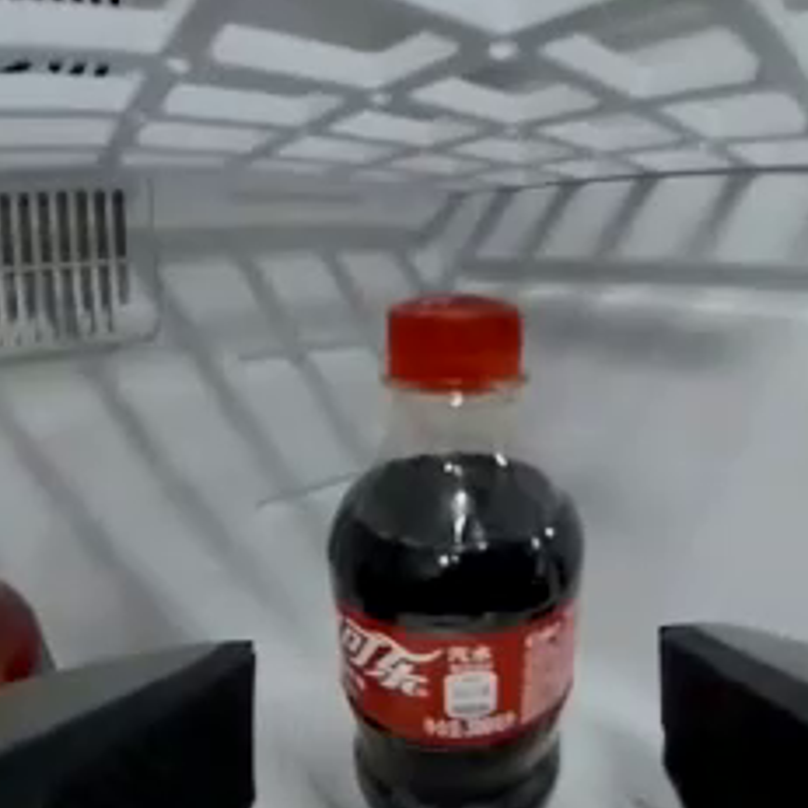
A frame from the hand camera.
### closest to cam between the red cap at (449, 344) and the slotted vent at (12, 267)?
the red cap

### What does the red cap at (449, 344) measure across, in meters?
0.02 m

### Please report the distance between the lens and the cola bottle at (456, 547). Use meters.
0.10 m

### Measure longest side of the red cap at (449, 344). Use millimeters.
27 mm

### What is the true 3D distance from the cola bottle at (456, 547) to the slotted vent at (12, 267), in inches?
6 in

